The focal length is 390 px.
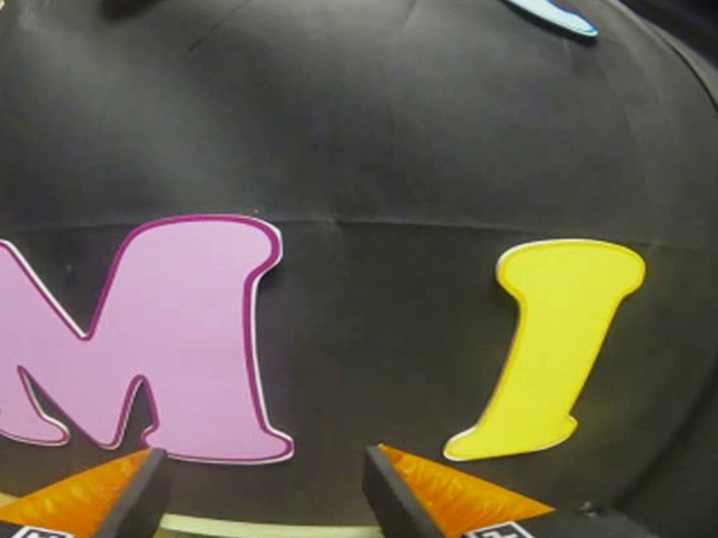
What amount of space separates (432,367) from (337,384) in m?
0.084

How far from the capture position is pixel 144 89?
240 mm

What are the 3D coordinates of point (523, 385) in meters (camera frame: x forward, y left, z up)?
(0.336, -0.170, -0.118)

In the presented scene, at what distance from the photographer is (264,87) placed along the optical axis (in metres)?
0.257

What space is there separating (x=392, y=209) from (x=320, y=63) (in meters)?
0.146

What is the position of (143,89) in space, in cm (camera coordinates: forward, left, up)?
(24.0, 15.5, 17.5)

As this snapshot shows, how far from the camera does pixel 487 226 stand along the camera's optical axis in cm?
30.0

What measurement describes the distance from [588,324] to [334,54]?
0.356 metres

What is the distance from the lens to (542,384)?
33.9 centimetres

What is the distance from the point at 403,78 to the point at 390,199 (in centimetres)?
12.0

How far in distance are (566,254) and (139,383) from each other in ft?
1.338

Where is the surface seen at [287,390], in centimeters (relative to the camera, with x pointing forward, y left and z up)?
(30.4, 5.7, -11.5)

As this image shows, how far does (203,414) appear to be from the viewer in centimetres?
29.8

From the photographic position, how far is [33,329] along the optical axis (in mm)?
254

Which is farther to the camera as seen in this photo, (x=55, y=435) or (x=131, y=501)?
(x=55, y=435)

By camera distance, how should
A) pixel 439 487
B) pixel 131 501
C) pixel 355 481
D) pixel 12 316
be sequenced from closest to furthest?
pixel 131 501 < pixel 439 487 < pixel 12 316 < pixel 355 481

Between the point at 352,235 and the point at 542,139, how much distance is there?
212 millimetres

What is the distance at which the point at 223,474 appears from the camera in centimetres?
31.8

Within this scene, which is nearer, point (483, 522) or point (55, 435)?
point (483, 522)

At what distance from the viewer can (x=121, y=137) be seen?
24.4cm

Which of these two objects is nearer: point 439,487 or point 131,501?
point 131,501

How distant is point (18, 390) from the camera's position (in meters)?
0.262

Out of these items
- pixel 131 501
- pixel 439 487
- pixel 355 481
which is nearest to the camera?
pixel 131 501
